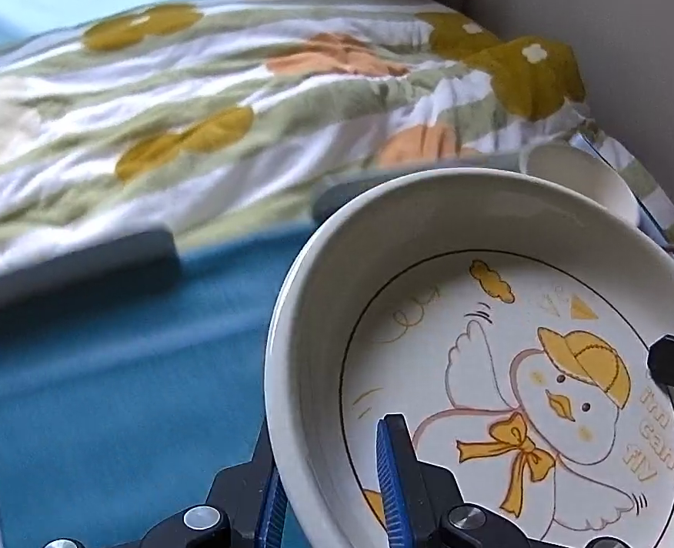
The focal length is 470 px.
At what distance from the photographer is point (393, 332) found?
0.15 meters

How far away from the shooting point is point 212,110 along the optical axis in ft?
2.50

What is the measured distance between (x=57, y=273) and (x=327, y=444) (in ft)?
0.91

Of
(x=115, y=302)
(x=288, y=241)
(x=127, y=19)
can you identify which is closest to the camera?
(x=115, y=302)

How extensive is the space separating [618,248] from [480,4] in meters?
1.47

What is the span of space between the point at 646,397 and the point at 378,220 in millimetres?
134

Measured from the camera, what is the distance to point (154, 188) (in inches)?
23.54

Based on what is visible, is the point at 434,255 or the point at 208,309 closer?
the point at 434,255

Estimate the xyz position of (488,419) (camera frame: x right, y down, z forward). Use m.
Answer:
(0.051, 0.048, 0.147)

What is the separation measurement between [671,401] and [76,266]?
37.0 centimetres

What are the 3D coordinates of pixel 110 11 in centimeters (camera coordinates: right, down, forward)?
(-62.5, -74.8, 107.2)

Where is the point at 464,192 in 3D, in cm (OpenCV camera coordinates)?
(4.7, -3.1, 16.9)

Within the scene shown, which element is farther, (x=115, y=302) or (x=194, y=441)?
(x=115, y=302)

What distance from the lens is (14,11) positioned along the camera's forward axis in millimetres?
907

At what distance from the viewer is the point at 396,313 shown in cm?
15.9

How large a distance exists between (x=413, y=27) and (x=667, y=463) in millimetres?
1123

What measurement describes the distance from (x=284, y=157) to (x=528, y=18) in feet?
3.26

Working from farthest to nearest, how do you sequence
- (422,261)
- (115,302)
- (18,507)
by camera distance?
(115,302) > (18,507) > (422,261)

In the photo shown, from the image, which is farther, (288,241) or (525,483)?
(288,241)

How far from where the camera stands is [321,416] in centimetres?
12.5

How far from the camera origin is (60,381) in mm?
275

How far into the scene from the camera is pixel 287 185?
66.7cm

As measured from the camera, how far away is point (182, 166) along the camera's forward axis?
621 mm
